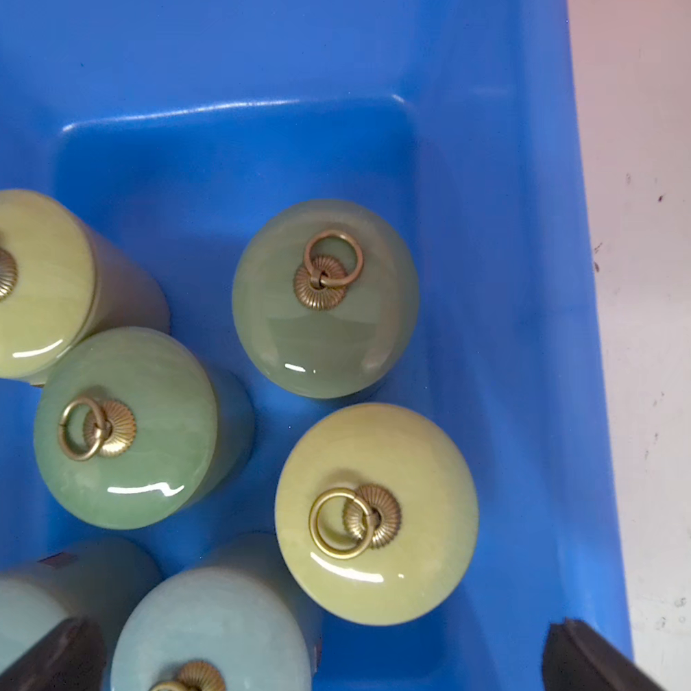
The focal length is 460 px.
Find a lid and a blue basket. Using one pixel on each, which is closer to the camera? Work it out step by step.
Lid: at (378, 461), depth: about 17.8 cm
Blue basket: at (191, 101), depth: about 30.2 cm
Compare the depths: 17.8 < 30.2
Answer: lid
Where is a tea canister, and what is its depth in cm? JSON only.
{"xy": [27, 281], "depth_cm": 20.1}
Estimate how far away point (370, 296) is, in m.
0.195
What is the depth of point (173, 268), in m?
0.295
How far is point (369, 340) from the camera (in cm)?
19.3
